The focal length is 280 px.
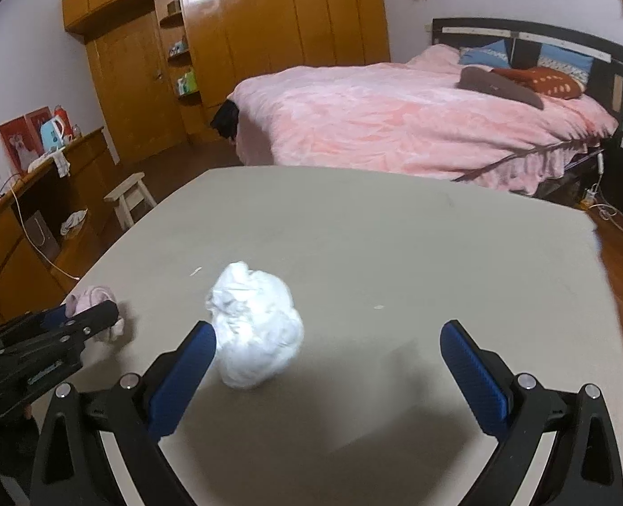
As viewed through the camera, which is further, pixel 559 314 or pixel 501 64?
pixel 501 64

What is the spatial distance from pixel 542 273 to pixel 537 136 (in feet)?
2.296

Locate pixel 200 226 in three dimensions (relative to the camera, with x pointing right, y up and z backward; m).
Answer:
(-0.130, 0.031, -0.300)

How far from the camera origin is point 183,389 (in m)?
0.079

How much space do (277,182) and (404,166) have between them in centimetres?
24.9

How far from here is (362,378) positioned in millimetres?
142

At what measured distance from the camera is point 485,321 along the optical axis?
5.87 inches

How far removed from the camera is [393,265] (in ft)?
0.663

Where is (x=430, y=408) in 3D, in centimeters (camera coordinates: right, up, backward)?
(6.2, -8.3, -11.9)

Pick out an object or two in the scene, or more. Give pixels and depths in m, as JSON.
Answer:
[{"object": "white crumpled wad", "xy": [258, 329], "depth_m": 0.142}, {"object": "beige table", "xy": [372, 242], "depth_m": 0.226}]

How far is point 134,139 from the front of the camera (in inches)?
105.74

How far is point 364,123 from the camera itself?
48.7cm

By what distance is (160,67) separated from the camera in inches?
90.85

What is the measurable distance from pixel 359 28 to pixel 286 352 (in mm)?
3500

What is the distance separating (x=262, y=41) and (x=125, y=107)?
181.9 cm

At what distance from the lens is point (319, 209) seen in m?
0.276

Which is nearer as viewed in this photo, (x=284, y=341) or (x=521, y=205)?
(x=284, y=341)

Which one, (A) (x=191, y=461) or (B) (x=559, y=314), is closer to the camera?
(A) (x=191, y=461)
